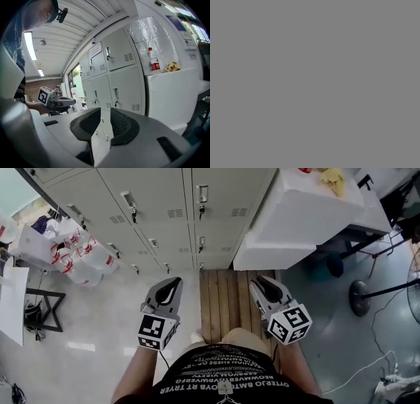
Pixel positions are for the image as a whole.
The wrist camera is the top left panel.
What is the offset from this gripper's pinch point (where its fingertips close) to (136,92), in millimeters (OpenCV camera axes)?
(266, 19, 266)

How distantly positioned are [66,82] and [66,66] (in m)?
1.434

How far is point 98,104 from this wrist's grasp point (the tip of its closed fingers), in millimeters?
614

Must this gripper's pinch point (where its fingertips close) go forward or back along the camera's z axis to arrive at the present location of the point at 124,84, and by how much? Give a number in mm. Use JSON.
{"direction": "forward", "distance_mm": 322}

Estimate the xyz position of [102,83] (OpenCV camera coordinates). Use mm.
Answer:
(-41, -3, 577)

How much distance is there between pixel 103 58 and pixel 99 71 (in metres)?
0.154

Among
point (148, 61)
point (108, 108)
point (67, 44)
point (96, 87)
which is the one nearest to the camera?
point (148, 61)

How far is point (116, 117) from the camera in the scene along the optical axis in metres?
0.086

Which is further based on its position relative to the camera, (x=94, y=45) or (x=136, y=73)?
(x=94, y=45)

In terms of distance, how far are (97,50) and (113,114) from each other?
0.701 m

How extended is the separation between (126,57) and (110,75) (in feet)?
0.729

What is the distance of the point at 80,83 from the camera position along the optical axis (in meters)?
2.463

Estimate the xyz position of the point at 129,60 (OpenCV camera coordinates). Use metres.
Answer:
(0.200, -0.201, 0.378)

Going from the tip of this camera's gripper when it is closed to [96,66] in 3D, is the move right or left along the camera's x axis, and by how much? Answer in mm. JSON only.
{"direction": "left", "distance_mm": 103}

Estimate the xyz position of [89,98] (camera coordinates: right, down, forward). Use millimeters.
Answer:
(-275, 252, 779)

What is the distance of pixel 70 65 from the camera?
2.374 meters

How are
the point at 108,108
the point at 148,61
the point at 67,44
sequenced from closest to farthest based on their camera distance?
the point at 148,61 < the point at 108,108 < the point at 67,44

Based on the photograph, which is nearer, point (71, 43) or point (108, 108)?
point (108, 108)

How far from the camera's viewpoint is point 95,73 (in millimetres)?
622

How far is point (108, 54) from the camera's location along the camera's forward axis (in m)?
0.475

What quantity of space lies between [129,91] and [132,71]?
6.83 inches

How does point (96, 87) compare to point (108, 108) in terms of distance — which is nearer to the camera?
point (108, 108)

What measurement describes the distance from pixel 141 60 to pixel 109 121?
82.6cm

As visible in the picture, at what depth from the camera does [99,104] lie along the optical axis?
2.136ft

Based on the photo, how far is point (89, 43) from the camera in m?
1.263

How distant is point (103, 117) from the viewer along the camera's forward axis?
2.088 ft

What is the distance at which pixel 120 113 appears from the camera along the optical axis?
0.081 m
